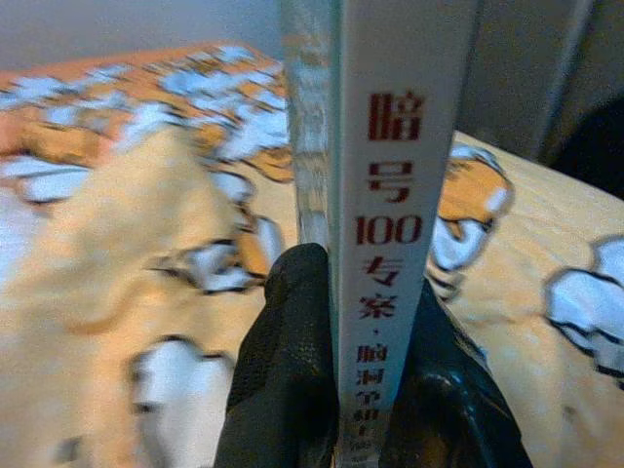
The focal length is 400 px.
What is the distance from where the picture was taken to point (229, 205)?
42.7 centimetres

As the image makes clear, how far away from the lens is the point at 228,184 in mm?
505

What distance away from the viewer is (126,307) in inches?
11.75

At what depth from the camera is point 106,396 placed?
253 millimetres

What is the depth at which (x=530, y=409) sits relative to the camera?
0.294 metres

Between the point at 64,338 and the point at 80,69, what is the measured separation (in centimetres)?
101.8

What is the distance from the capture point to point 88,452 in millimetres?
236

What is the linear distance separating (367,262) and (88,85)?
110.2 centimetres

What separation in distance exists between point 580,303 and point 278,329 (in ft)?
1.208

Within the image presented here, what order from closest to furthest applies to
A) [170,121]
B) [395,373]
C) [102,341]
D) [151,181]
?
[395,373] → [102,341] → [151,181] → [170,121]

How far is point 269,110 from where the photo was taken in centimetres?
72.5

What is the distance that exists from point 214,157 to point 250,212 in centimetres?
17.5

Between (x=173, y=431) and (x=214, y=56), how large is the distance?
1.072m

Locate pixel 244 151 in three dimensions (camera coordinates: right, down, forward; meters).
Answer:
(-0.102, -0.121, 0.578)

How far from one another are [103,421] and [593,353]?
1.203ft

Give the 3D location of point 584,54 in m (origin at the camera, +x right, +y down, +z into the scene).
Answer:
(0.691, -0.465, 1.015)

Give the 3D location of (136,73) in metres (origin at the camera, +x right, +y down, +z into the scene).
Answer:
(-0.451, -0.410, 1.005)

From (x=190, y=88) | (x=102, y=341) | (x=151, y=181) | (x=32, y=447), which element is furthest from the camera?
(x=190, y=88)

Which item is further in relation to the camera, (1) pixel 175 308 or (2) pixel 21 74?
(2) pixel 21 74

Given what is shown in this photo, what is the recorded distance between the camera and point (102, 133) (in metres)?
0.572

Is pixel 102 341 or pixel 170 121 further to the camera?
pixel 170 121

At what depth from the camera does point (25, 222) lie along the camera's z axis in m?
0.497

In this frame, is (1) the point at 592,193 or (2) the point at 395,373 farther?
(1) the point at 592,193
